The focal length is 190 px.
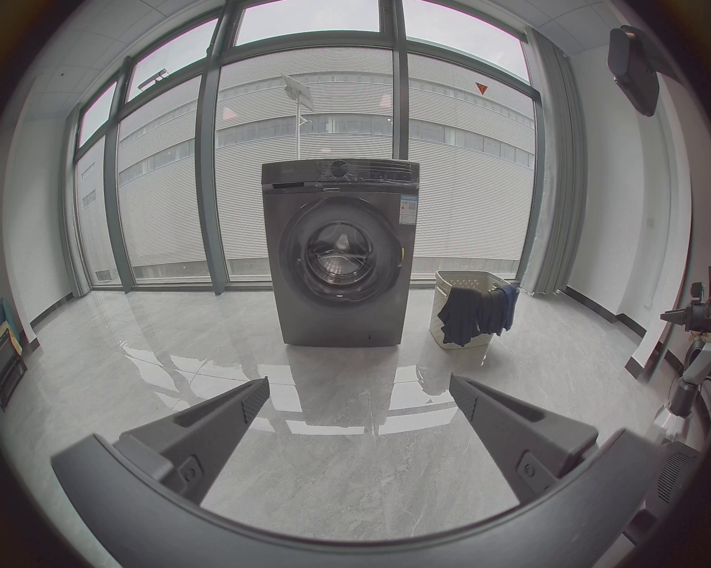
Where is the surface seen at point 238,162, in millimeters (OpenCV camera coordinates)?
(-902, -941, 1193)

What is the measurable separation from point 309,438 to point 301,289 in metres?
0.57

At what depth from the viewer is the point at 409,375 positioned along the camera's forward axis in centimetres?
77.4

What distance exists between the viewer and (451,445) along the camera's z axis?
47.1cm

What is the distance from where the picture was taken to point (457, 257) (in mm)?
1621

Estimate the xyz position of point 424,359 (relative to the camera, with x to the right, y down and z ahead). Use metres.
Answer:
(0.331, 0.367, 0.856)

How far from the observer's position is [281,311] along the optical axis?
845 millimetres

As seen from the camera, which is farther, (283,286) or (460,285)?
(460,285)

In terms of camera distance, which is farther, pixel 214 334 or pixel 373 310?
pixel 214 334

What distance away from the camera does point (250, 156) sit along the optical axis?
118.5 cm

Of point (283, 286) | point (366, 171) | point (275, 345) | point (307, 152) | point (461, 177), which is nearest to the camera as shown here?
point (366, 171)

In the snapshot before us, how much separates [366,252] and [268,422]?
2.415ft

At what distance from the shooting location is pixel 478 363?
800 mm

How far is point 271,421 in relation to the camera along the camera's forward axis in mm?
555

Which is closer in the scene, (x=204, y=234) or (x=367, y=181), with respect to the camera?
(x=367, y=181)

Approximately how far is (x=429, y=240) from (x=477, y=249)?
518mm

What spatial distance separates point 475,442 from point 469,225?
1598mm

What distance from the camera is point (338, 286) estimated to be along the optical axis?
82.1cm

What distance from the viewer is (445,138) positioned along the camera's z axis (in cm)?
120.5

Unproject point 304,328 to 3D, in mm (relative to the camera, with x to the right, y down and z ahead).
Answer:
(-237, 213, 883)

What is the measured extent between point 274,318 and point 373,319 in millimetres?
670

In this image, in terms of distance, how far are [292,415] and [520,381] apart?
39.13 inches

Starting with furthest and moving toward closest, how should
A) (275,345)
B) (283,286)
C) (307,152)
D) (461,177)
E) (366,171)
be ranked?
(461,177) → (307,152) → (275,345) → (283,286) → (366,171)
